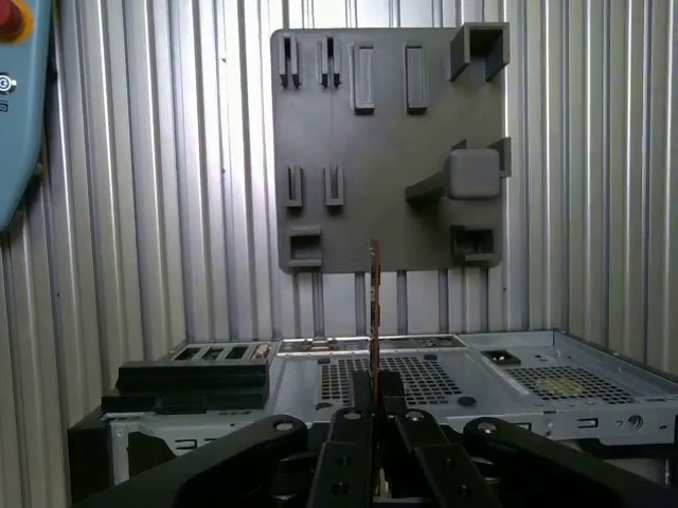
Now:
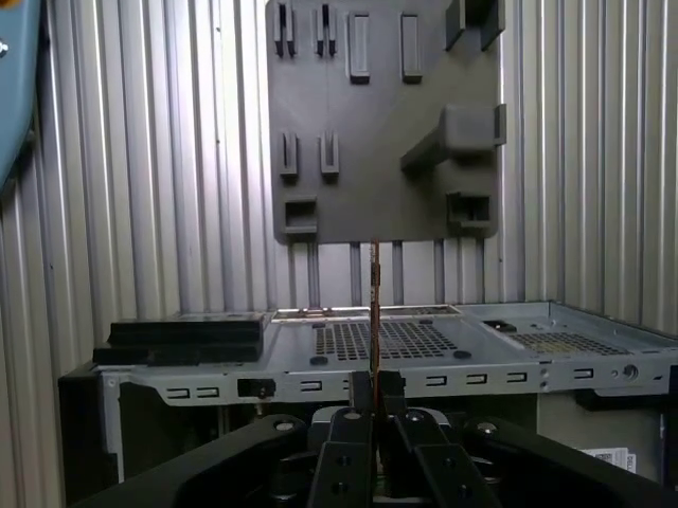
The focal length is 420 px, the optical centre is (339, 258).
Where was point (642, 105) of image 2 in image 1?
[647, 134]
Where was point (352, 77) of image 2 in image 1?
[356, 109]
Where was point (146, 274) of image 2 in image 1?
[152, 304]
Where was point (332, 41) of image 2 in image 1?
[336, 74]
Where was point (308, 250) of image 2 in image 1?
[313, 279]
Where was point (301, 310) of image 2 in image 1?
[306, 340]
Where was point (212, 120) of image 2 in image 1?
[217, 150]
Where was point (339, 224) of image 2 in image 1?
[344, 254]
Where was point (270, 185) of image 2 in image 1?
[275, 214]
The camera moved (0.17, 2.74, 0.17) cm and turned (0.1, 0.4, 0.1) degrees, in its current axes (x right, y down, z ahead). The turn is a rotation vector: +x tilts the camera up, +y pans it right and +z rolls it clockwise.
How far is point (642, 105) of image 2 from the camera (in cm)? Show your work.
In image 1: (647, 134)
Lens distortion: small
With the camera's turn undone = (647, 134) rotated by (-0.1, -0.4, -0.1) degrees = (642, 135)
Shift in y = 135 − 105 = 30 px
Pixels from centre = 135 − 258 = -123 px
Depth = (focal length × move down − pixels from centre × move ahead) / shift = (420 × 2.74 − (-123) × 0.17) / 30 = (1150.8 − (-20.91)) / 30 = 1171.71 / 30 = 39.1 cm
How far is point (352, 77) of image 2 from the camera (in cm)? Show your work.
In image 1: (356, 109)
Lens distortion: small
With the camera's turn undone = (356, 109) rotated by (-0.1, -0.4, -0.1) degrees = (353, 110)
Shift in y = 110 − 77 = 33 px
Pixels from centre = 110 − 258 = -148 px
Depth = (focal length × move down − pixels from centre × move ahead) / shift = (420 × 2.74 − (-148) × 0.17) / 33 = (1150.8 − (-25.16)) / 33 = 1175.96 / 33 = 35.6 cm
